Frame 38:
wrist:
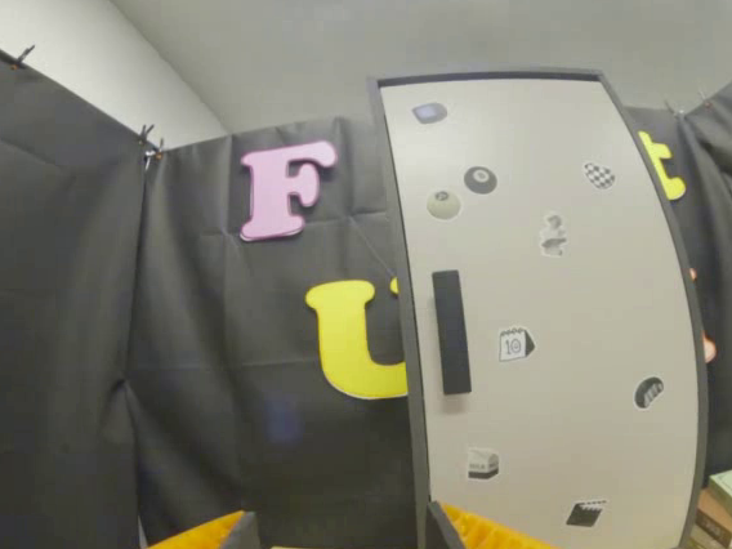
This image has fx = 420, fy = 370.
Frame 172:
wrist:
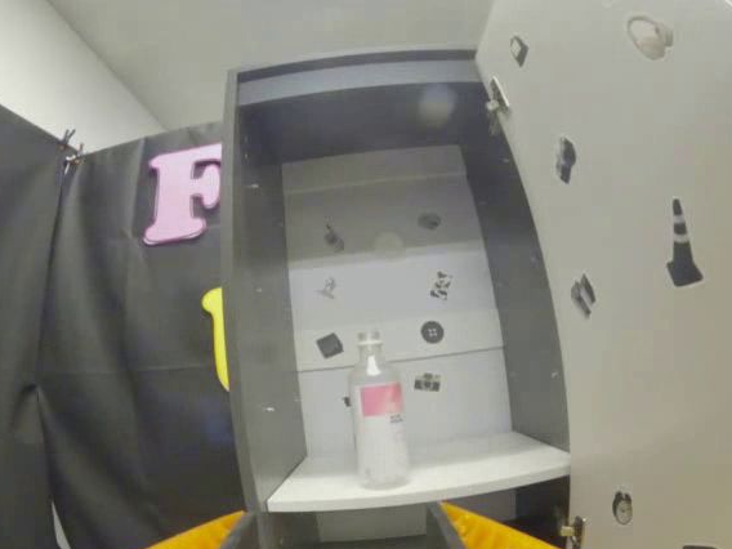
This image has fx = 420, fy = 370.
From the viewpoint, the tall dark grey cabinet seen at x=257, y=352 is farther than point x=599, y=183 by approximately 0.16 m.
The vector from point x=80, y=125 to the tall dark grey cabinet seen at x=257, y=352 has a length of 2.06 m.
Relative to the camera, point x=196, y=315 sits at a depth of 0.93 m.
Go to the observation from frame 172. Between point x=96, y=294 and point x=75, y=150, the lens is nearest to point x=96, y=294.
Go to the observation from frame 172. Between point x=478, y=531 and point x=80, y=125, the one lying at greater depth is point x=80, y=125.
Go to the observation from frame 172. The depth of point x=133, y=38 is 1.79 m.
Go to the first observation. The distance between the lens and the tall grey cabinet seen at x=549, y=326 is 0.43 m.
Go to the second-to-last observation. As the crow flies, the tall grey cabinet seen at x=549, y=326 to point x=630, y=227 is 0.18 m.
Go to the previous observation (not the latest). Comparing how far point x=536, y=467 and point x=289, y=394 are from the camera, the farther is point x=289, y=394.
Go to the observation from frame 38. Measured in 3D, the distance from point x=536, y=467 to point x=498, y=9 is 2.44 m.
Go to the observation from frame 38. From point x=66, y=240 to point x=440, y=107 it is 0.96 m.
